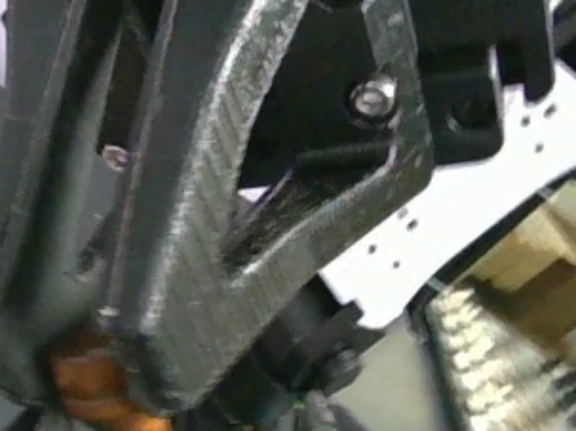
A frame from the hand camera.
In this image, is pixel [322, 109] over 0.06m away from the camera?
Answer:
Yep.
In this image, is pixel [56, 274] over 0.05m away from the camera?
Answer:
Yep.
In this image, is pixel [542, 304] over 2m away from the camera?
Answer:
Yep.
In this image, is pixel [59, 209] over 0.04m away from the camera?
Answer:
Yep.
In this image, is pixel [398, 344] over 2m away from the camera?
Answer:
Nope.
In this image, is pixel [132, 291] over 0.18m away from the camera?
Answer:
Nope.
